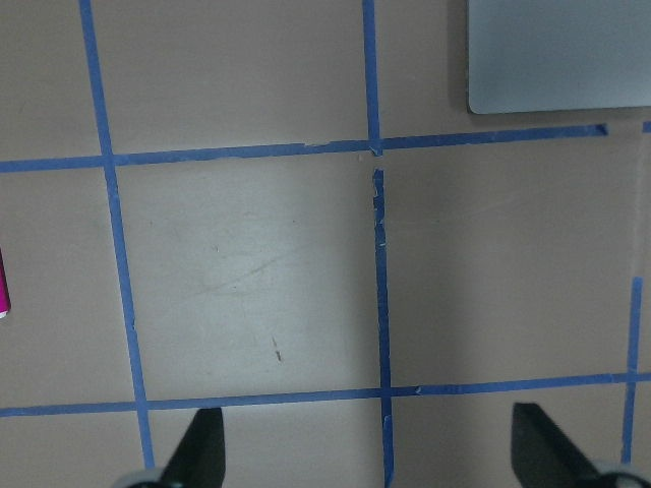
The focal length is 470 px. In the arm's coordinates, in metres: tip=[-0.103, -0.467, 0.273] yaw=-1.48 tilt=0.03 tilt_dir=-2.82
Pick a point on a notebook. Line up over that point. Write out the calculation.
Notebook: at (559, 52)
Spot straight below the gripper: (341, 264)
Offset right in the image ≈ 0.189 m
Offset up in the image ≈ 0.182 m
Image right, in the arm's axes = (cos(yaw), sin(yaw)) = (cos(-1.48), sin(-1.48)) = (0.091, -0.996)
Image up, in the arm's axes = (-sin(yaw), cos(yaw)) = (0.996, 0.091)
Move = offset right × image right + offset up × image up = 0.189 × (0.091, -0.996) + 0.182 × (0.996, 0.091) = (0.198, -0.172) m
Target = tip + move = (-0.103, -0.467) + (0.198, -0.172) = (0.095, -0.639) m
Length of the move = √(0.198² + (-0.172)²) = 0.262 m
Lined up already (within 0.02 m)? 0.262 ≥ 0.02, so no
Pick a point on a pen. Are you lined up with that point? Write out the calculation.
Pen: at (3, 284)
Spot straight below the gripper: (341, 264)
Offset right in the image ≈ -0.317 m
Offset up in the image ≈ -0.009 m
Image right, in the arm's axes = (cos(yaw), sin(yaw)) = (cos(-1.48), sin(-1.48)) = (0.091, -0.996)
Image up, in the arm's axes = (-sin(yaw), cos(yaw)) = (0.996, 0.091)
Move = offset right × image right + offset up × image up = -0.317 × (0.091, -0.996) + (-0.009) × (0.996, 0.091) = (-0.038, 0.315) m
Target = tip + move = (-0.103, -0.467) + (-0.038, 0.315) = (-0.141, -0.152) m
Length of the move = √((-0.038)² + 0.315²) = 0.317 m
Lined up (within 0.02 m)? 0.317 ≥ 0.02, so no
